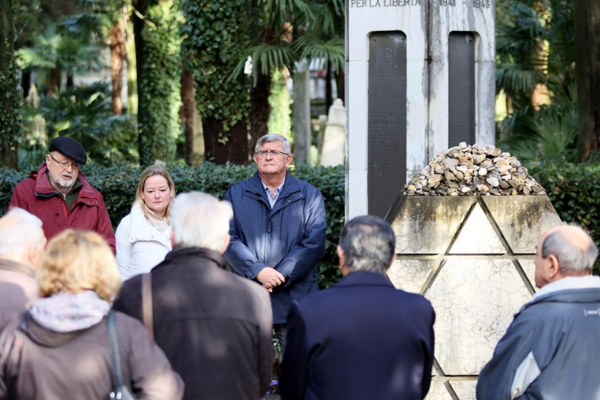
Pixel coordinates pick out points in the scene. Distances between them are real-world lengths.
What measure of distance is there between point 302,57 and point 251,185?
29.8 feet

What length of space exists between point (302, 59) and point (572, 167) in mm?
6491

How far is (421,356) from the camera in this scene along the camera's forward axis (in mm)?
3773

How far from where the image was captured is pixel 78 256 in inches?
133

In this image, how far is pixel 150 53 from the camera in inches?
845

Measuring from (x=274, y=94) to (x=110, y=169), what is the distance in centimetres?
1154

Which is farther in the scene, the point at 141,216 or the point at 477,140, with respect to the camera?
the point at 477,140

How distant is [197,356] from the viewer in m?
3.72

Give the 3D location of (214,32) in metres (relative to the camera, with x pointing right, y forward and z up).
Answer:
(-1.35, 14.25, 2.63)

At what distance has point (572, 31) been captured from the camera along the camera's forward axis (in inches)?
667

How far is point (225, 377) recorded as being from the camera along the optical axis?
374 cm

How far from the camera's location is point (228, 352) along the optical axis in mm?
3738

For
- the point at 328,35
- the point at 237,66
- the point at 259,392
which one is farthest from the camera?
the point at 328,35

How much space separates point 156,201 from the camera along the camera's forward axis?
570 centimetres

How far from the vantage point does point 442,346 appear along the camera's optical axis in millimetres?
5828

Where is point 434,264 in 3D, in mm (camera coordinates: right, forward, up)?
(861, 5840, -410)

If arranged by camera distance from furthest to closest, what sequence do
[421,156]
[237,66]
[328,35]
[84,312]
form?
[328,35] → [237,66] → [421,156] → [84,312]

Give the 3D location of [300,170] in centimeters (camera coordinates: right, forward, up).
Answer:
(1, 1005, 33)

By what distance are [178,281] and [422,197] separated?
2.51 metres

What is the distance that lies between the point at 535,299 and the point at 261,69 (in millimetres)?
10845

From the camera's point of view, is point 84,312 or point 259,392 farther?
point 259,392

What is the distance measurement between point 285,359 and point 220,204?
717 millimetres

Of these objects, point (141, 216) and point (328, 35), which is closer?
point (141, 216)
